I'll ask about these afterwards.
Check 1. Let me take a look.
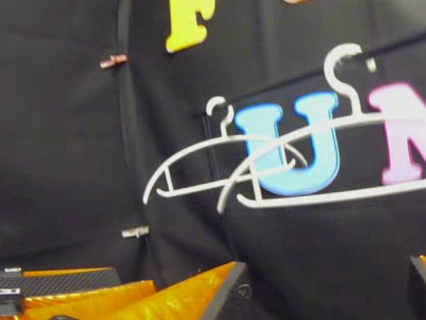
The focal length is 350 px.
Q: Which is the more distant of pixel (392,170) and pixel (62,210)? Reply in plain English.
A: Checking pixel (392,170) against pixel (62,210), the farther from the camera turns out to be pixel (62,210).
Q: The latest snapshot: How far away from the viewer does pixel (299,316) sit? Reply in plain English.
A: The camera sees pixel (299,316) at a depth of 97.3cm.
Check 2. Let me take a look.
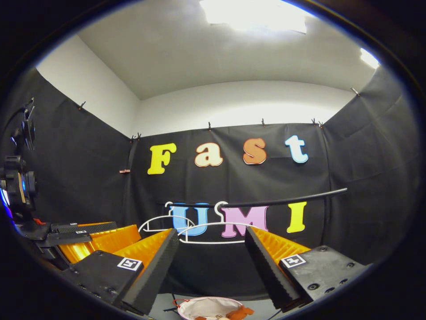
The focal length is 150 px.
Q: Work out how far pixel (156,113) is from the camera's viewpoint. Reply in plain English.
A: Relative to the camera, pixel (156,113) sits at a depth of 185.6cm.
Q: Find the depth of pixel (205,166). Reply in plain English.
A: From the lens, pixel (205,166) is about 110.1cm away.
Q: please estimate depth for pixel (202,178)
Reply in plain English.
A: Pixel (202,178) lies at roughly 106.4cm from the camera.
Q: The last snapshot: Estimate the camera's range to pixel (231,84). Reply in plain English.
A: Relative to the camera, pixel (231,84) sits at a depth of 192.0cm.
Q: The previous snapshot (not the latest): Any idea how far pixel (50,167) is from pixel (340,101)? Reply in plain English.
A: Pixel (50,167) and pixel (340,101) sit about 90.6cm from each other.
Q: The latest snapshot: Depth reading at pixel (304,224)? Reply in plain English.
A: Pixel (304,224) is at a depth of 78.4cm.
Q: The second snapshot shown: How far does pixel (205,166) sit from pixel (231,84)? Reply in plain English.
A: In the real scene, pixel (231,84) and pixel (205,166) are separated by 164.8cm, point to point.
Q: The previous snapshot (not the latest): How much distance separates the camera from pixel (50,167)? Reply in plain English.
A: Seen from the camera, pixel (50,167) lies at a depth of 99.1cm.
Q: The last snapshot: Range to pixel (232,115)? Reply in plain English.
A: The camera sees pixel (232,115) at a depth of 163.8cm.
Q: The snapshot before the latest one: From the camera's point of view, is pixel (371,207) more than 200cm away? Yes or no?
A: no
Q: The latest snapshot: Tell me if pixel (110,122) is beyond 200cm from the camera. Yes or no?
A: no
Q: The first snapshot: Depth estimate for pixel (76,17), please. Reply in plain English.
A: The camera is separated from pixel (76,17) by 108.4cm.
